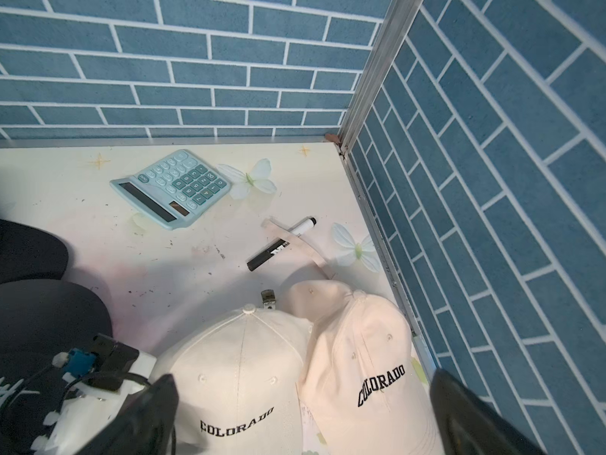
- Which is more close to camera, the cream strap near [300, 248] or the cream cap near [363, 354]?
= cream cap
- Is pixel [310, 204] farther from the camera than the calculator near [170, 189]? Write 1 for yes and 0 for no.
= 1
- Please tell me the depth of pixel [280, 328] as seen from the camera. In mm, please. Leave out the unit.
= 279
- How far into the scene is the marker near [266, 255], counting from the camera? In mm, please. Leave out the unit.
= 431
- Between pixel [530, 275] and pixel [285, 243], which is at greater depth?
= pixel [285, 243]
- quick q: pixel [526, 87] under 590 mm from the cam? Write 1 for yes and 0 for no.
= 1
- How far does the camera sit from pixel [572, 26]? In mm, please. Leave out the unit.
= 264
- Looking at this photo, what's the depth of pixel [107, 231]? In mm, please. Leave out the unit.
= 390
